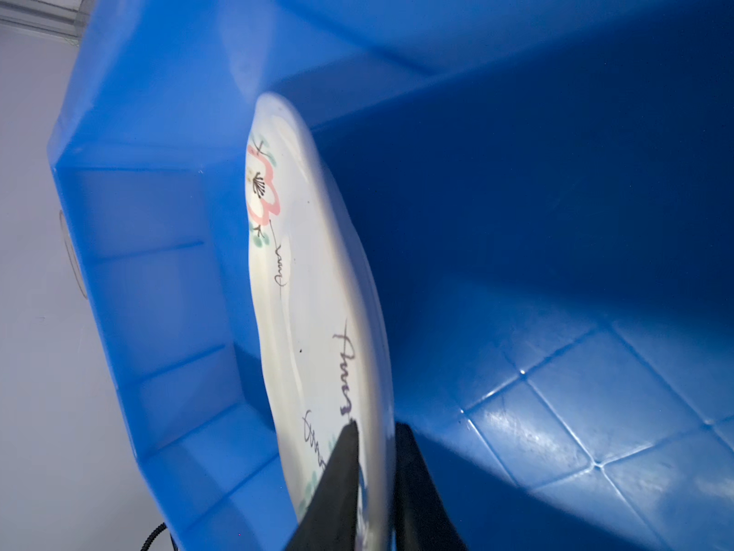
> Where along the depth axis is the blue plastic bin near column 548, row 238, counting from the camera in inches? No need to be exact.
4
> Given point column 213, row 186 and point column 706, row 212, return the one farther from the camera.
point column 213, row 186
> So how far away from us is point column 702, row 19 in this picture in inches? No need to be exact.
3
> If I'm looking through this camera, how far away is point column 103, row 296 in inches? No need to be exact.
9
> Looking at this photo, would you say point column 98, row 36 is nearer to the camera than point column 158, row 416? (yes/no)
yes
